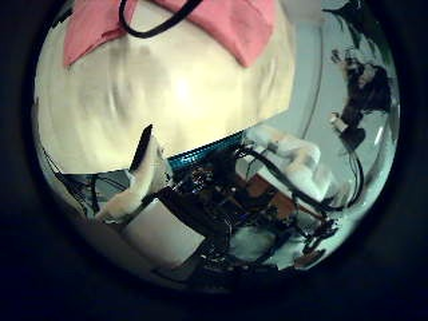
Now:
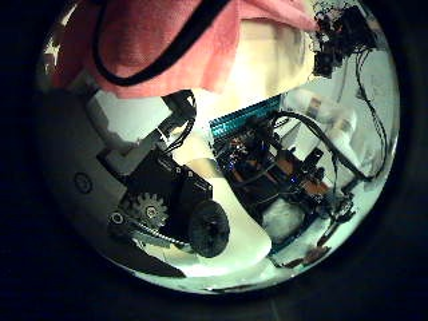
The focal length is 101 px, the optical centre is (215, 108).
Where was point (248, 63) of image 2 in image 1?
[203, 107]
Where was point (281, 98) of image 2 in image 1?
[243, 133]
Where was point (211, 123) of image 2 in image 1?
[169, 157]
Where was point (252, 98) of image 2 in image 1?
[208, 138]
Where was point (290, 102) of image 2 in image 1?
[253, 137]
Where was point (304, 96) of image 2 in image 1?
[265, 133]
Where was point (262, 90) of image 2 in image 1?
[219, 130]
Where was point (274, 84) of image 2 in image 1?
[233, 124]
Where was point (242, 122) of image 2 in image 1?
[202, 155]
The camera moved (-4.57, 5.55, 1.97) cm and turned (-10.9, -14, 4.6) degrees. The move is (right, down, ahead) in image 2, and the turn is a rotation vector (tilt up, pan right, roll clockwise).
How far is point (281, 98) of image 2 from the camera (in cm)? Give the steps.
In image 1: (243, 133)
Lens distortion: too large to triangulate
Depth ≈ 38.1 cm
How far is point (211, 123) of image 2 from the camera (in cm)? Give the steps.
In image 1: (169, 157)
Lens distortion: too large to triangulate
Depth ≈ 30.3 cm
